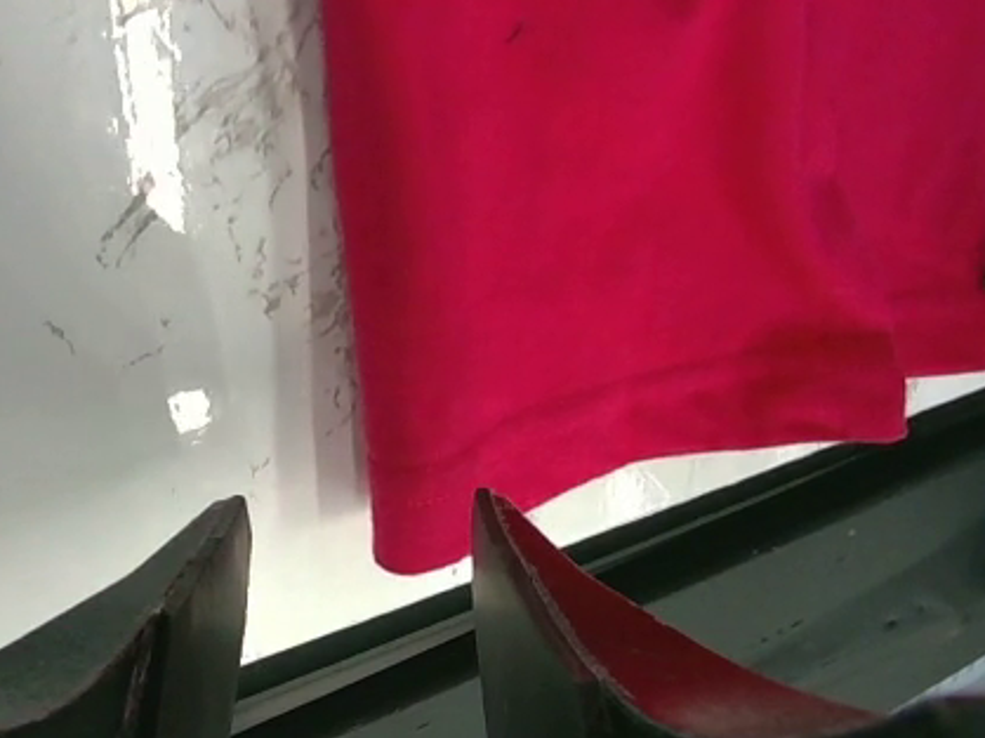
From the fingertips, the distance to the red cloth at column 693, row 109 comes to 10.4 cm.
